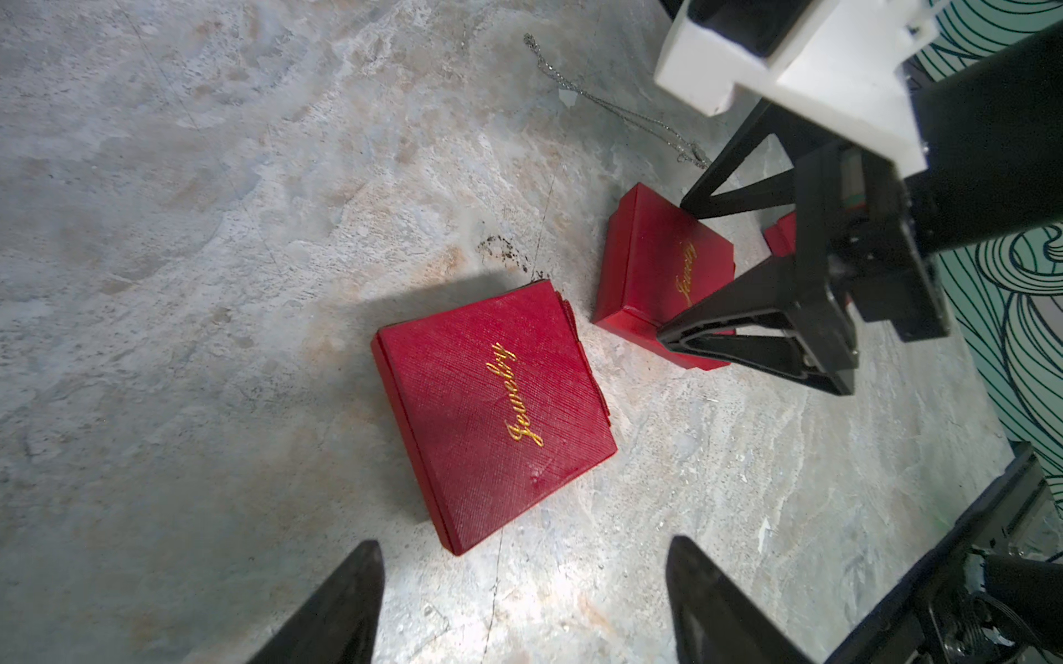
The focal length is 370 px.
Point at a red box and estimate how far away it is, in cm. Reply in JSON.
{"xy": [496, 399], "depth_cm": 15.6}
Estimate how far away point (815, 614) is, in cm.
25.2
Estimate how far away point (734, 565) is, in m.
0.23
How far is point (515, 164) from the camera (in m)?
0.23
